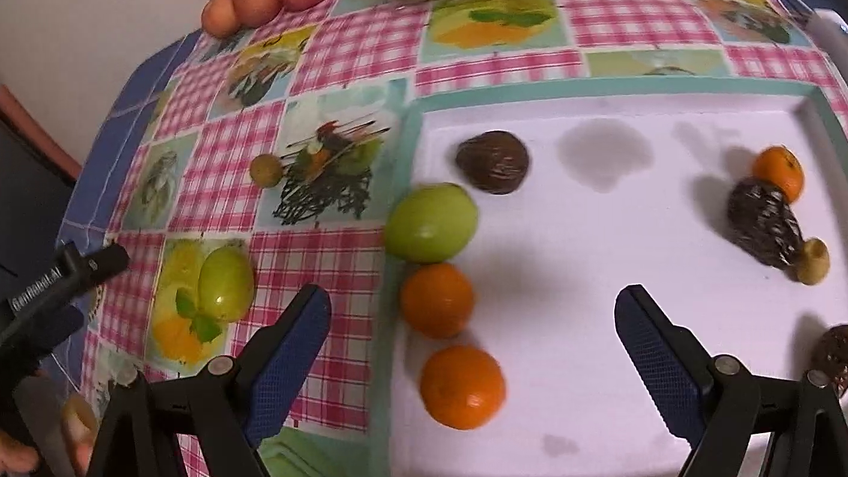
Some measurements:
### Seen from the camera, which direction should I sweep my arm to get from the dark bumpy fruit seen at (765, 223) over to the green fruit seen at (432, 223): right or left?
Left

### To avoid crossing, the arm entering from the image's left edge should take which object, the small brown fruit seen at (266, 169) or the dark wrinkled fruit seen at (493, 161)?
The small brown fruit

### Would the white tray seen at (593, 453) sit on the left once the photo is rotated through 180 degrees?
Yes

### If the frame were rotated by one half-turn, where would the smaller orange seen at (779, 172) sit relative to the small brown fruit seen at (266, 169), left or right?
Left

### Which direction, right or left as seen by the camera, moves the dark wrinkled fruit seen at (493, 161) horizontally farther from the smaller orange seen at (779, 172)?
Left

